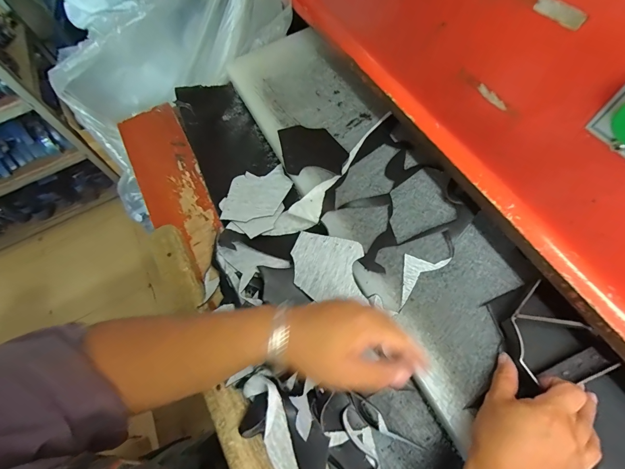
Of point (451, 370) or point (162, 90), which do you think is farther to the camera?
point (162, 90)

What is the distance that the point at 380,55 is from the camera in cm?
48.0

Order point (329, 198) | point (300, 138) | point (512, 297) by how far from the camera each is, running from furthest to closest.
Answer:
point (300, 138)
point (329, 198)
point (512, 297)

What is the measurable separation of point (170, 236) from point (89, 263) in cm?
136.2

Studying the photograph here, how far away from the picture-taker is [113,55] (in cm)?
67.2

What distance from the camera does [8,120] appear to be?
3.525 ft

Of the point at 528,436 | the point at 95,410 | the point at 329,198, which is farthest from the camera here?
the point at 329,198

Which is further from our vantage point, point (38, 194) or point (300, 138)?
point (38, 194)

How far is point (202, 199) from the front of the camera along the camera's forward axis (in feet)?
1.74

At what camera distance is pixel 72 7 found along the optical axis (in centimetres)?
108.5

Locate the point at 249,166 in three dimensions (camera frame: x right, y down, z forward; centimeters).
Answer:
(-11.4, -12.4, 57.0)

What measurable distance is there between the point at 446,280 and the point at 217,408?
1.072ft

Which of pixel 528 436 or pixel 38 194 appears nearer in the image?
pixel 528 436

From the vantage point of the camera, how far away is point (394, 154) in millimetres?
518

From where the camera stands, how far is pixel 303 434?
353 millimetres

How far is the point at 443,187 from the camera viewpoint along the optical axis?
0.47 m

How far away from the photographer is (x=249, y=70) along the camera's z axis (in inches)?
25.98

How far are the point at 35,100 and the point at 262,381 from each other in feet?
4.78

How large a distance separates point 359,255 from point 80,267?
1.59 metres

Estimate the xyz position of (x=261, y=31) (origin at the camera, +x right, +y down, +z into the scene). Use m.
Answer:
(-0.106, -0.422, 0.652)

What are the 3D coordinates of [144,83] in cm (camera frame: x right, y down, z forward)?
(-47.4, -42.6, 88.7)

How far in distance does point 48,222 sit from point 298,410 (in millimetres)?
1676

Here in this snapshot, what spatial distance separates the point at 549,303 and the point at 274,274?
0.36 meters
